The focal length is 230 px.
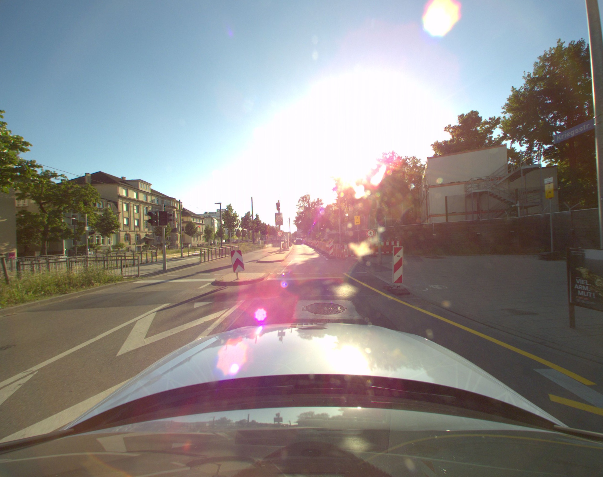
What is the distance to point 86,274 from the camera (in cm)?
794

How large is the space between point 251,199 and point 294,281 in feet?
124

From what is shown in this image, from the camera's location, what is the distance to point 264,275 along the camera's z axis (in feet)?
28.9

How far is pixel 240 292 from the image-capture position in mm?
6596

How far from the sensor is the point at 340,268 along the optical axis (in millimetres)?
11459

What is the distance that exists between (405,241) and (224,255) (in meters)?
14.6

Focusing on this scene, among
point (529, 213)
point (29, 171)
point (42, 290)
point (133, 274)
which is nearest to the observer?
point (42, 290)

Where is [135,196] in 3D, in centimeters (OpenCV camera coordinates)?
(-4462, -1048, 5911)

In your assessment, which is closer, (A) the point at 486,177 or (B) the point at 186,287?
(B) the point at 186,287

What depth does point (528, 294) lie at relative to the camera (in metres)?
5.37

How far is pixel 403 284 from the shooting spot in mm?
6799

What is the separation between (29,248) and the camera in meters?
39.8

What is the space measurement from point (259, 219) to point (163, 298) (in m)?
41.3

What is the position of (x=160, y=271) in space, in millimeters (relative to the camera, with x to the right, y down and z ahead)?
(-7462, 1737, 11622)

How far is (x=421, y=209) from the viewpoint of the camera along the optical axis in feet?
122

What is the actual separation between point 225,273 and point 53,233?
142ft

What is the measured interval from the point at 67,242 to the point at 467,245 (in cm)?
5990

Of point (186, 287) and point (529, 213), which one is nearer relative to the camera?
point (186, 287)

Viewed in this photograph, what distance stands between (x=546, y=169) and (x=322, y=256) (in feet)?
100

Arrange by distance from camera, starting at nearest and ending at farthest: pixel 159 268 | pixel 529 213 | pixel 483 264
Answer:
1. pixel 483 264
2. pixel 159 268
3. pixel 529 213

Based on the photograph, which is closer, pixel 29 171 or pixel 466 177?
pixel 29 171

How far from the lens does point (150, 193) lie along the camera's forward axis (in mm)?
64408

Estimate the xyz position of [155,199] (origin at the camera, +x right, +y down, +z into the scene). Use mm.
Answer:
(-44853, -11139, 67109)
